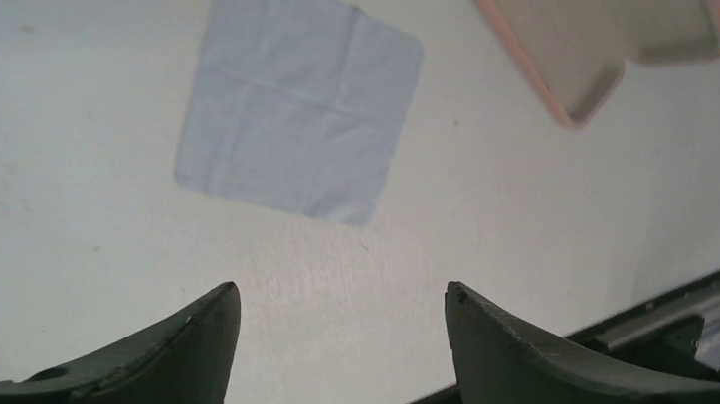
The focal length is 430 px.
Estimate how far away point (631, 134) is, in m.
0.399
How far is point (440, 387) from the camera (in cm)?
41.1
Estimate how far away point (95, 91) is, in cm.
22.7
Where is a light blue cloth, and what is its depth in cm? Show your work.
Pixel: (304, 86)
Opposite edges: (195, 79), (401, 127)
Apparent size = √((401 - 195)² + (127 - 79)²) = 212 px
Physical size ≈ 13.8 cm
Depth = focal length · physical size / apparent size = 430 · 13.8 / 212 = 28.0 cm
